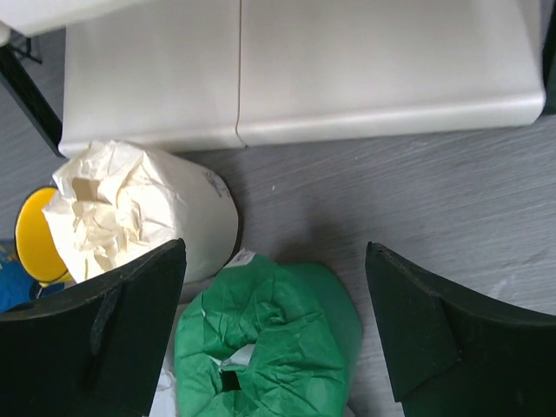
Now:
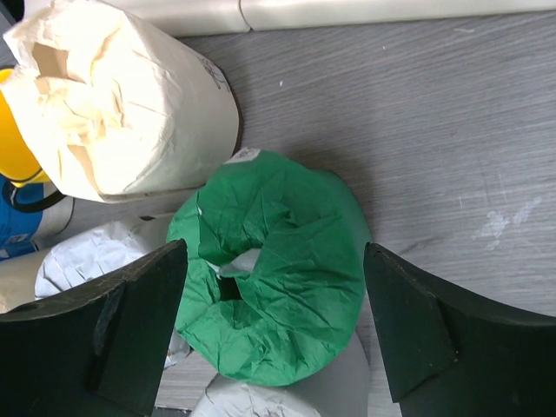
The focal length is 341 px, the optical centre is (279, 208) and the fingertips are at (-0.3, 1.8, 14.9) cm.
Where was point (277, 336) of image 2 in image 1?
out of view
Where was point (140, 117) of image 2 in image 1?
[155, 232]
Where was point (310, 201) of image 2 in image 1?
[295, 301]
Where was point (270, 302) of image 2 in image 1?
[265, 392]
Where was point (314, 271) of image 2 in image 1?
[301, 362]
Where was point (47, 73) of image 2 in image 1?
[82, 198]
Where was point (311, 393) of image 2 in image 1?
out of view
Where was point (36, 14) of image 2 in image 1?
[77, 154]
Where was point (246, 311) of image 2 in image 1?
[245, 401]
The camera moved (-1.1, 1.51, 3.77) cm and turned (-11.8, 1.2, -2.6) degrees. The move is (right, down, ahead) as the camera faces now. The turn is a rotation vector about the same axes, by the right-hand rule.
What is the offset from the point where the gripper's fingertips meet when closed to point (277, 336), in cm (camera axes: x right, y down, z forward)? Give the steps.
Same point in image 1: out of view, so can't triangulate
Depth ≈ 16.5 cm
Right of the camera = (x - centre x) * depth / focal length = (277 - 279) * 16.5 / 341 = -0.1 cm
Down from the camera = (y - centre y) * depth / focal length = (336 - 208) * 16.5 / 341 = 6.2 cm
From the fingertips = (right, down, depth) - fingertips = (-0.1, 6.2, 16.5) - (-0.3, 1.8, 14.9) = (0.2, 4.4, 1.6) cm
Between the fingers? no
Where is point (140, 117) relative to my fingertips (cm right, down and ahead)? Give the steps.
Same point in image 1: (155, 232)
Lens distortion: small
Without the rotation = (155, 232) rotated by (11.8, -1.2, 2.6) degrees = (146, 155)
Parallax in y = 155 - 117 = 38 px
Pixels from centre = 155 - 208 = -53 px
Depth = (focal length * move down - pixels from centre * move ahead) / parallax = (341 * 1.51 - (-53) * 3.77) / 38 = (514.91 - (-199.81)) / 38 = 714.72 / 38 = 18.8 cm
Right of the camera = (x - centre x) * depth / focal length = (140 - 279) * 18.8 / 341 = -7.7 cm
Down from the camera = (y - centre y) * depth / focal length = (117 - 208) * 18.8 / 341 = -5.0 cm
From the fingertips = (right, down, depth) - fingertips = (-7.7, -5.0, 18.8) - (-0.3, 1.8, 14.9) = (-7.4, -6.8, 3.9) cm
Between the fingers? no
